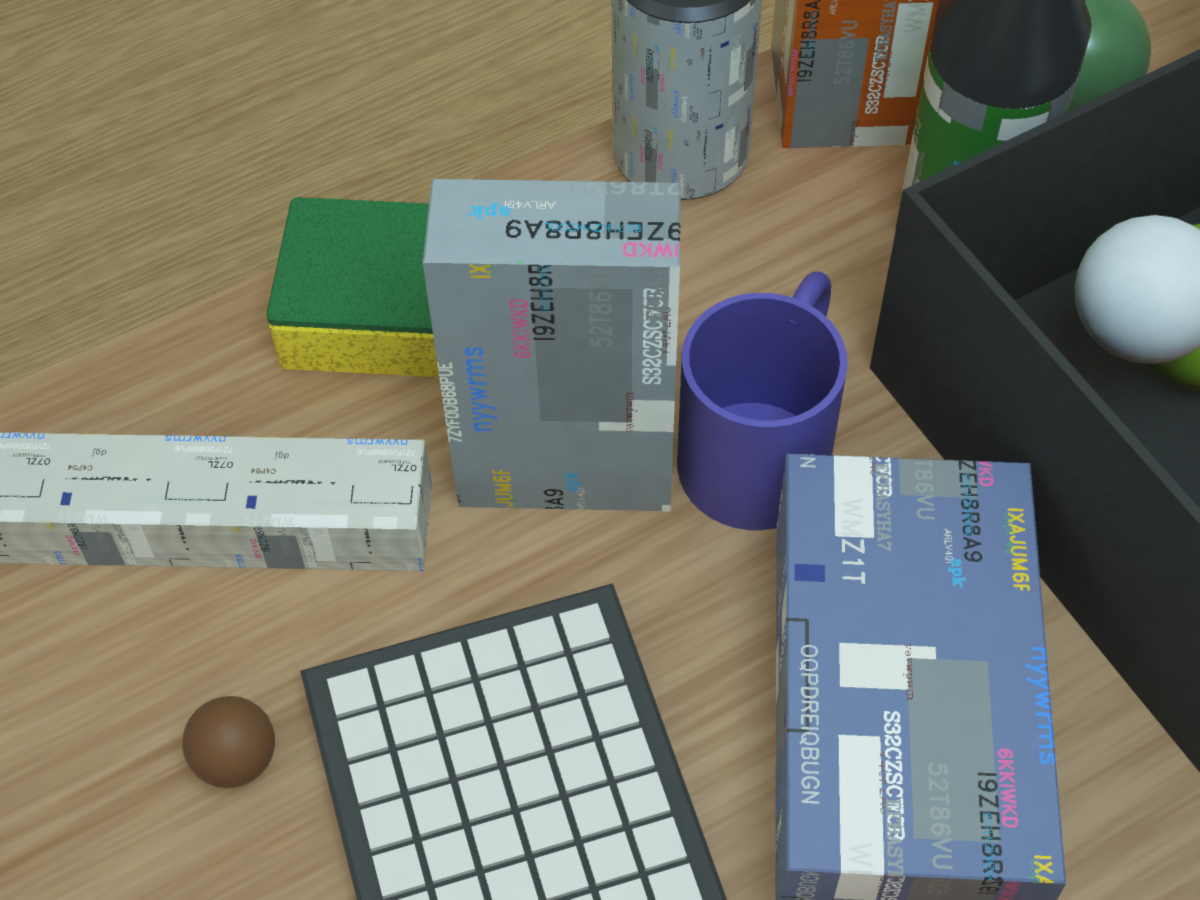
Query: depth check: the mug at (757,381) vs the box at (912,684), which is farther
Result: mug
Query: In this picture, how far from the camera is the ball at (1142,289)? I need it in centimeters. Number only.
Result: 71.6
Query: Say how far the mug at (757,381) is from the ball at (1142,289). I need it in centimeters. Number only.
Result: 16.7
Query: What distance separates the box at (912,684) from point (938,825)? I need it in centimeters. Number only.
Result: 5.4
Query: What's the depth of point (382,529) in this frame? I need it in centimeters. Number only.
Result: 74.3
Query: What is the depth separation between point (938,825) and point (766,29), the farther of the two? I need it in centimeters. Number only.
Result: 135.0
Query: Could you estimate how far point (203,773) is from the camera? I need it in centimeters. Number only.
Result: 69.9
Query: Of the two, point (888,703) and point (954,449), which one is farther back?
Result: point (954,449)
